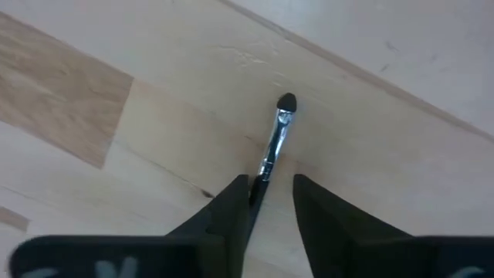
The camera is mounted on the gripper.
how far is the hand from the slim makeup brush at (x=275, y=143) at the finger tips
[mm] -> About 19 millimetres.
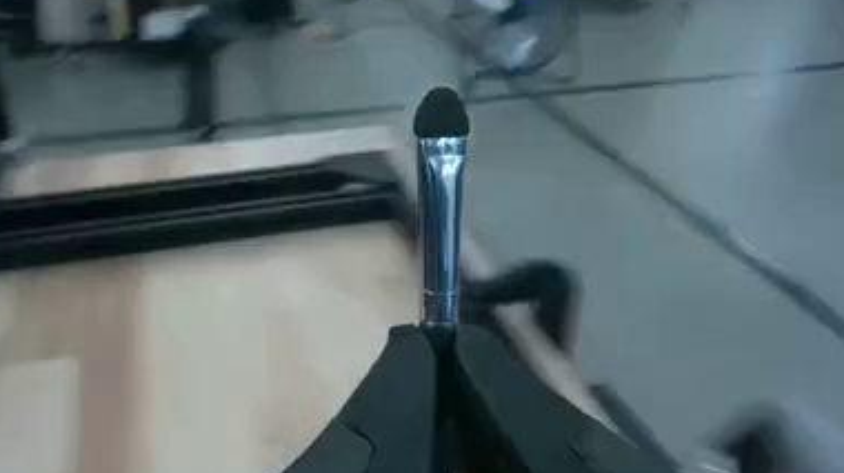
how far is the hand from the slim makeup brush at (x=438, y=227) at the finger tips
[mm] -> About 22 millimetres.
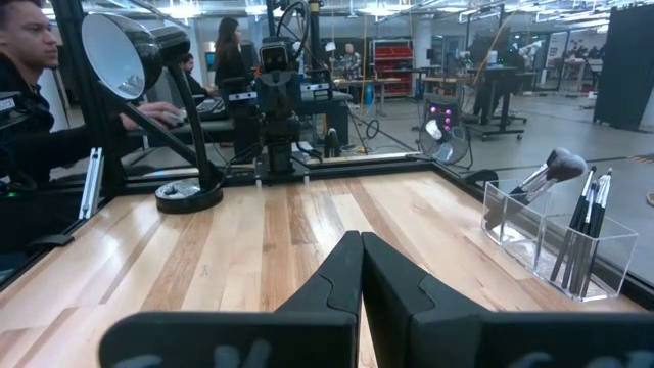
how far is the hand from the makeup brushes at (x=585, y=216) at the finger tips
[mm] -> About 378 millimetres.
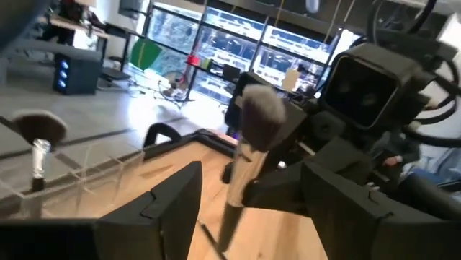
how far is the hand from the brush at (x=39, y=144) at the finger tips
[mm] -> About 302 millimetres.
